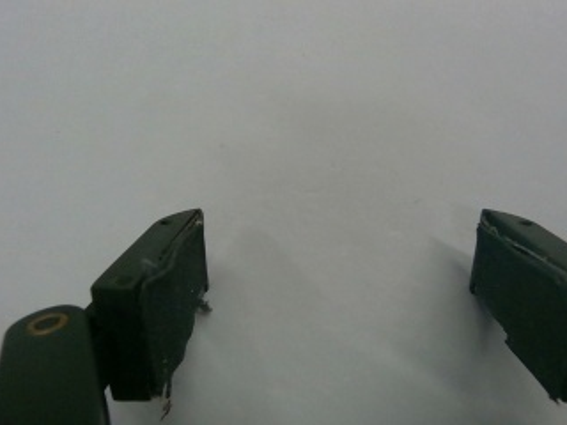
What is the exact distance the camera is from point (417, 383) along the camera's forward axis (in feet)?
0.32

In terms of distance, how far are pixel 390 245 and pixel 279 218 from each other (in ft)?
0.12

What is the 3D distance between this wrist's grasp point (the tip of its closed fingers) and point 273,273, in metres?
0.02

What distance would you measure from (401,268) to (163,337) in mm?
70

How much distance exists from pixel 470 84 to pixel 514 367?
0.10 m

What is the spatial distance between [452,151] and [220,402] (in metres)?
0.11

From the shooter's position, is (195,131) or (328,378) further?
(195,131)

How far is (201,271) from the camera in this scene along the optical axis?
0.10 m

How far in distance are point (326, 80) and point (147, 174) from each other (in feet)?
0.25

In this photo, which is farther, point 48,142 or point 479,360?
point 48,142

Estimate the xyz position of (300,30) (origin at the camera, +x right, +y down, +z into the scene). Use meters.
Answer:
(0.007, -0.077, 0.163)

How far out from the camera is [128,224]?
0.407ft

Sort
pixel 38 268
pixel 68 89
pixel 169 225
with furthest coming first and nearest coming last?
pixel 68 89, pixel 38 268, pixel 169 225

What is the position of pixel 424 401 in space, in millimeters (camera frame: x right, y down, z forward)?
(36, 48, 96)

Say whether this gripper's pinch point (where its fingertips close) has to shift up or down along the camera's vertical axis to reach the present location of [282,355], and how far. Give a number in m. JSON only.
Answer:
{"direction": "down", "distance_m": 0.032}

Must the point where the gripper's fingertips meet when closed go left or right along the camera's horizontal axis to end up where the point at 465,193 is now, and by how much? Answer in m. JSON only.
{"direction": "right", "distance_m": 0.044}

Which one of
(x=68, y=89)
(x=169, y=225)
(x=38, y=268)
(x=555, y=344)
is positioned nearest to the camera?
(x=555, y=344)

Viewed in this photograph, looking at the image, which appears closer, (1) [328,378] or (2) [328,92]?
(1) [328,378]

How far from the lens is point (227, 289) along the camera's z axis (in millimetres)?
112

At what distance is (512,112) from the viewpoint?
0.14 metres

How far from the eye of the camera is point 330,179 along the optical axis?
0.421 feet

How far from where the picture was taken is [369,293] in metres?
0.11

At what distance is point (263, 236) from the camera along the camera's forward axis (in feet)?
0.39

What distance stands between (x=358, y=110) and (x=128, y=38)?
0.10 m

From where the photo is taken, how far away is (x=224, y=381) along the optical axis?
0.10m

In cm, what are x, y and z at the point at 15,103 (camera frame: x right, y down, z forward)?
(-10.0, -4.1, 15.0)

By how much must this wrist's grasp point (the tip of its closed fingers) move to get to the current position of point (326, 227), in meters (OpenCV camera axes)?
(-0.002, -0.002, 0.009)
